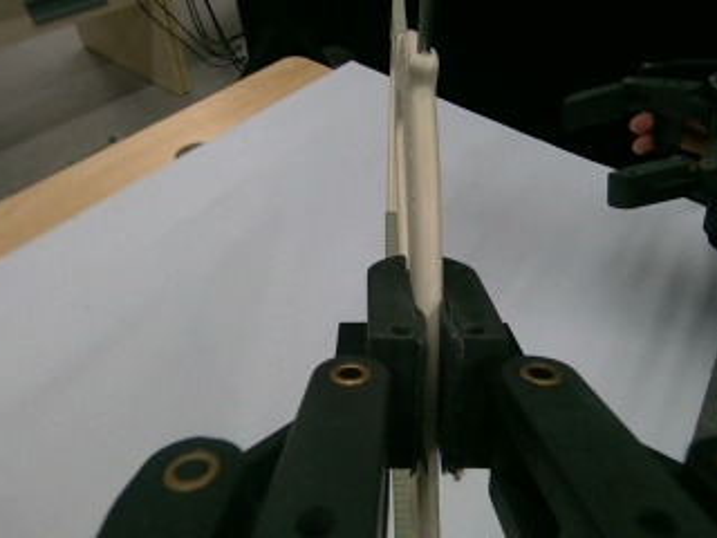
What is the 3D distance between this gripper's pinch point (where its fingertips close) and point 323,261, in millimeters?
300

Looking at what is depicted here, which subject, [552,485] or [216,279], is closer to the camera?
[552,485]

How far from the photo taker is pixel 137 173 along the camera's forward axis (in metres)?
0.504

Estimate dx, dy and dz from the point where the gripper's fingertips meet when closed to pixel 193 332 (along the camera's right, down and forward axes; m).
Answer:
(-0.133, 0.039, 0.246)

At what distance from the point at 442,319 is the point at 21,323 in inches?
14.81

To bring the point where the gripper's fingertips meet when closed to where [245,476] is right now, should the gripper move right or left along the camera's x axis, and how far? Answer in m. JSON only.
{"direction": "left", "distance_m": 0.025}

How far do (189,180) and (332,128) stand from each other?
16.6 cm

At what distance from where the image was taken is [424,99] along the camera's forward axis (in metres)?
0.090

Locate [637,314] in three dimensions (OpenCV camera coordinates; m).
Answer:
(0.224, 0.037, 0.384)

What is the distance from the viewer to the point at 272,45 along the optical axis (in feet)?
4.812

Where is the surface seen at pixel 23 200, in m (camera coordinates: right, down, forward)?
(-0.322, -0.066, 0.470)

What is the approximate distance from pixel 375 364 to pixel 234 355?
292mm

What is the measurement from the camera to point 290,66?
66.4 centimetres

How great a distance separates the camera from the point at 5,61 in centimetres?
176.6

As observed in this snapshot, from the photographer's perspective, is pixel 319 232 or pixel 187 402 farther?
pixel 319 232

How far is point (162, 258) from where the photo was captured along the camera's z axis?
405 millimetres

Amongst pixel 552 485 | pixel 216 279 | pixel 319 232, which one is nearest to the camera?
pixel 552 485

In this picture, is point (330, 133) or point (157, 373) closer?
point (157, 373)

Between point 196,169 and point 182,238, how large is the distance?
0.095m

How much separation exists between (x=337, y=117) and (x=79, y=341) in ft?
1.143

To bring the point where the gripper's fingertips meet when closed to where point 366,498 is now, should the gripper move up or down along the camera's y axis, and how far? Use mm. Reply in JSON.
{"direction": "down", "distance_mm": 16}

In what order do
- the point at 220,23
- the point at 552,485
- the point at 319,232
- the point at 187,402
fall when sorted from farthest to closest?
1. the point at 220,23
2. the point at 319,232
3. the point at 187,402
4. the point at 552,485

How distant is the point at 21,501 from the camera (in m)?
0.280

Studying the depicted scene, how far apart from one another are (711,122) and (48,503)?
45.0 centimetres

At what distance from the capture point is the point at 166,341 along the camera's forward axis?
35.3 cm

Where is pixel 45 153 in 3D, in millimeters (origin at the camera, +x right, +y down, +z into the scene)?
(-920, -340, 1439)

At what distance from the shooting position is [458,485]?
0.962 feet
